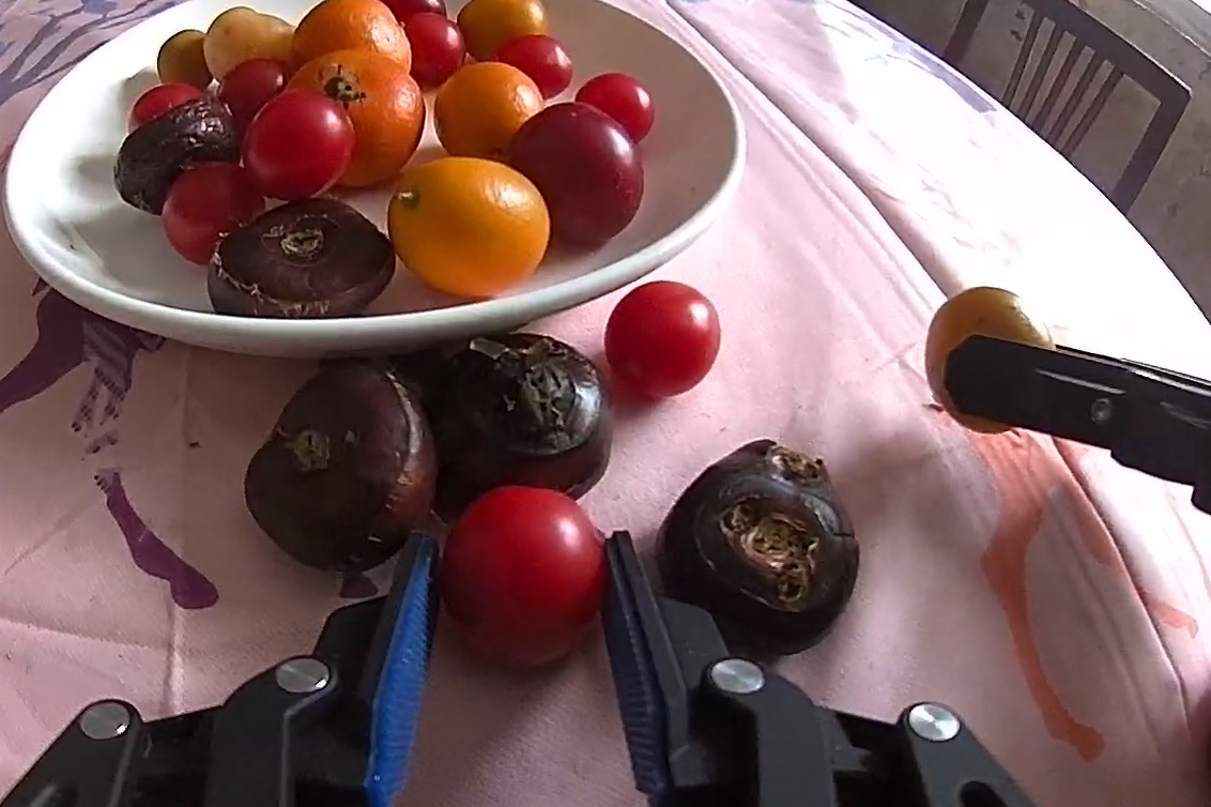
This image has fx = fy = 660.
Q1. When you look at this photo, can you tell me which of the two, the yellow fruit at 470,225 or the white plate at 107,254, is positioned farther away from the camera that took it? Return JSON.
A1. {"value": "white plate"}

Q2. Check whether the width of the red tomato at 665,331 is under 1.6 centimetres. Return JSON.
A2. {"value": false}

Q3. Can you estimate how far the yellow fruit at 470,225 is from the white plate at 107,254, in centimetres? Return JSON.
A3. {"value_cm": 11.8}

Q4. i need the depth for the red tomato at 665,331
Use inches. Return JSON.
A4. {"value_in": 6.1}

